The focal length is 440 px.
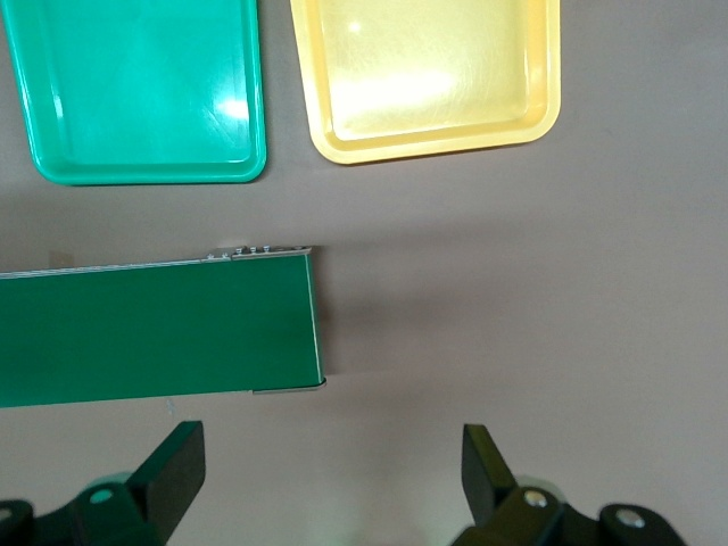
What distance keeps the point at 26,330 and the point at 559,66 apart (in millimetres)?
630

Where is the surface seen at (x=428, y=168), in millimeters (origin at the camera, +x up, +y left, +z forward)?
(120, -70, 500)

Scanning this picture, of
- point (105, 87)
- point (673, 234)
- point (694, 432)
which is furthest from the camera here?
point (694, 432)

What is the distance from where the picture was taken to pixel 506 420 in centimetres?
58.4

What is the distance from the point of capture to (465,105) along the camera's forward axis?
1.586 feet

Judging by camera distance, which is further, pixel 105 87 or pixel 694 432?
pixel 694 432

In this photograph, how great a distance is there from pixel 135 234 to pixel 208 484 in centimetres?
35.4

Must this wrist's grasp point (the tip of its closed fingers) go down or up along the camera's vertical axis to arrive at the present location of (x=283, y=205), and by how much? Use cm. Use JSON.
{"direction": "up", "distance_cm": 14.0}

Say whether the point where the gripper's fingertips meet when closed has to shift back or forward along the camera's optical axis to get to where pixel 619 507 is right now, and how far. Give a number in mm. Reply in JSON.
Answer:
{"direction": "back", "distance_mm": 63}

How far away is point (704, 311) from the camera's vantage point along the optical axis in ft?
1.795

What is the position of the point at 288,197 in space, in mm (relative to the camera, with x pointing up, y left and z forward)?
(89, 90, 507)

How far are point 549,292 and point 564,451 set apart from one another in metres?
0.231

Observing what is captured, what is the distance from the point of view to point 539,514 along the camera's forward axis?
98 mm

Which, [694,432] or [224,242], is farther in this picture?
[694,432]

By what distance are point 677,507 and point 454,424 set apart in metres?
0.355

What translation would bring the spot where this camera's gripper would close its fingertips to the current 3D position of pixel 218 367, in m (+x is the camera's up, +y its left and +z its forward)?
(-0.043, 0.153, 0.322)

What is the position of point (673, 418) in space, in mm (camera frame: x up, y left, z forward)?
(-193, -413, 586)

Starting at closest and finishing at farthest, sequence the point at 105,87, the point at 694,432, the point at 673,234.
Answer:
the point at 105,87, the point at 673,234, the point at 694,432

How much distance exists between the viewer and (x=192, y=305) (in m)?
0.468

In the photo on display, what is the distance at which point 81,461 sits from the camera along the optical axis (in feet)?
1.953

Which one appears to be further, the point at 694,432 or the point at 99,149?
the point at 694,432

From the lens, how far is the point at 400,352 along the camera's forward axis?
0.558m

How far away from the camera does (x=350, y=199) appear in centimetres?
50.9

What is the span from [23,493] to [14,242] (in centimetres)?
35.7

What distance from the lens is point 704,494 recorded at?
2.027ft

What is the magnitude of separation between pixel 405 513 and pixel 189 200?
0.512 metres

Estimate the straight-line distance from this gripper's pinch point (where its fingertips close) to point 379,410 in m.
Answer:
0.432
